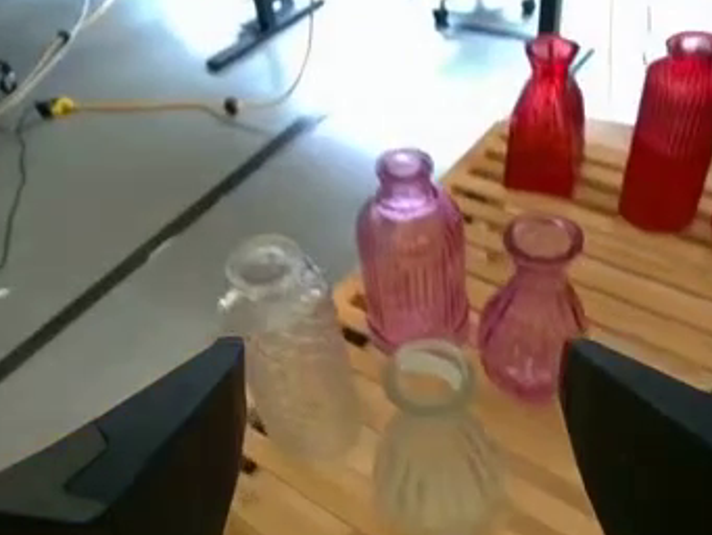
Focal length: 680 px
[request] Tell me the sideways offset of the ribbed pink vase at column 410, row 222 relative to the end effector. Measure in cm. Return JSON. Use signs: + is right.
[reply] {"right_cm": 2.6}
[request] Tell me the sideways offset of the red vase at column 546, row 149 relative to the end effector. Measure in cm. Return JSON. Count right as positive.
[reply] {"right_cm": 13.9}
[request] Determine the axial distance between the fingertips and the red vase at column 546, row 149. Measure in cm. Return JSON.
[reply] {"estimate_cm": 39.3}
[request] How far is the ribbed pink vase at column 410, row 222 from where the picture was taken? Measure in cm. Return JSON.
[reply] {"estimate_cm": 35.9}
